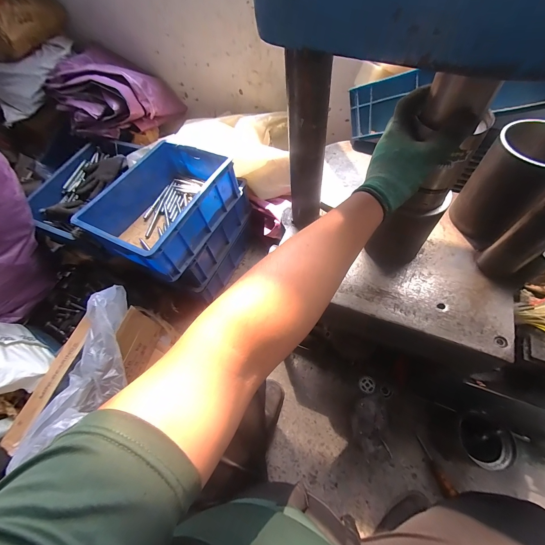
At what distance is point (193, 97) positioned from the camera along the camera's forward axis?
1106mm

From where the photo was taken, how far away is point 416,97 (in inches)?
12.72

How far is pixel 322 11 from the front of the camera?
0.25 metres

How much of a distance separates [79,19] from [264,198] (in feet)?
3.03

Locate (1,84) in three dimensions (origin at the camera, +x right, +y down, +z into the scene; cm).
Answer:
(-97.4, -67.9, 96.3)

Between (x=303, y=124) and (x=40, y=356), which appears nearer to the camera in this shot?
(x=303, y=124)

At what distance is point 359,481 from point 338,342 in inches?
14.48

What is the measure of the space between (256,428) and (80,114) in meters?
1.12

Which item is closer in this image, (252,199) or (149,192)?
(149,192)

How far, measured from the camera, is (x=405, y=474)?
27.46 inches

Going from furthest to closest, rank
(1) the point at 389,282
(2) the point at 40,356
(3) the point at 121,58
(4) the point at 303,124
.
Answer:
(3) the point at 121,58 > (2) the point at 40,356 > (1) the point at 389,282 > (4) the point at 303,124

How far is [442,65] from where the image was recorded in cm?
22.9

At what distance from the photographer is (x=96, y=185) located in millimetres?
885

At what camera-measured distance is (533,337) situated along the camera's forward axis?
51.0cm

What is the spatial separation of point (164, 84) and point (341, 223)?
119.8cm

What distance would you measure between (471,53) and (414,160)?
10.5 centimetres

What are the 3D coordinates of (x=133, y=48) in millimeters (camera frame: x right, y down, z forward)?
(-531, -866, 1008)

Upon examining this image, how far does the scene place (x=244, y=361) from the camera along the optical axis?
0.23 meters

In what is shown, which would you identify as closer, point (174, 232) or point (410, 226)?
point (410, 226)

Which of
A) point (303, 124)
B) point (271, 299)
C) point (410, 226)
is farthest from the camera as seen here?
point (410, 226)

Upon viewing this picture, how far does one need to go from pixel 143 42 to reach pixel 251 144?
0.56 meters

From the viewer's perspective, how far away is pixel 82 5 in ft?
3.00

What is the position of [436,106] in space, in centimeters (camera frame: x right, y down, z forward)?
(20.0, -20.1, 30.4)
